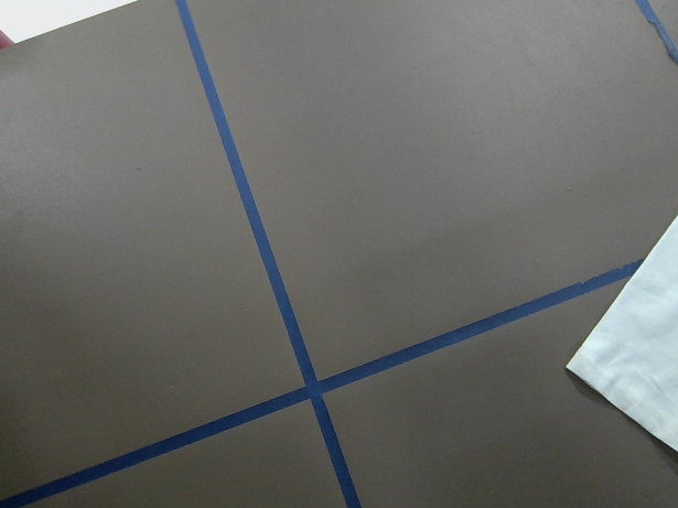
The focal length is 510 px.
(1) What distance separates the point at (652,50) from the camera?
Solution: The depth is 46.2 cm.
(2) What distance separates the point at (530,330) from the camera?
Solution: The depth is 41.0 cm.
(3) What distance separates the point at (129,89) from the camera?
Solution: The depth is 47.0 cm.
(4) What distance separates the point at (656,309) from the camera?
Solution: The depth is 40.9 cm.
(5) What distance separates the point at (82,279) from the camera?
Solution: The depth is 43.1 cm.
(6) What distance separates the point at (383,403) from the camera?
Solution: The depth is 40.1 cm.
